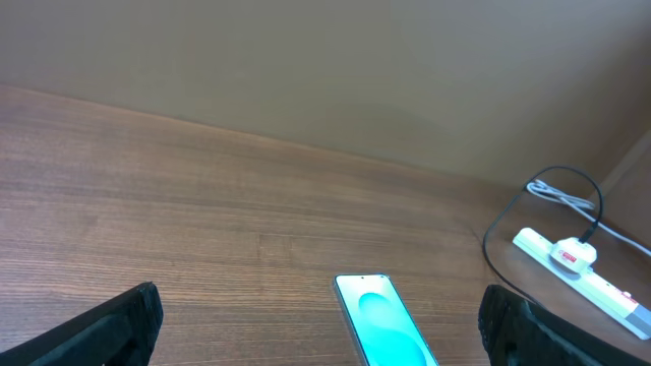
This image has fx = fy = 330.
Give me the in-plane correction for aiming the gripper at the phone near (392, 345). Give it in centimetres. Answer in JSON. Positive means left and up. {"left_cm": -6.1, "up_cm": -19.3}
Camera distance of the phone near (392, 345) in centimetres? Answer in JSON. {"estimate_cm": 30.1}
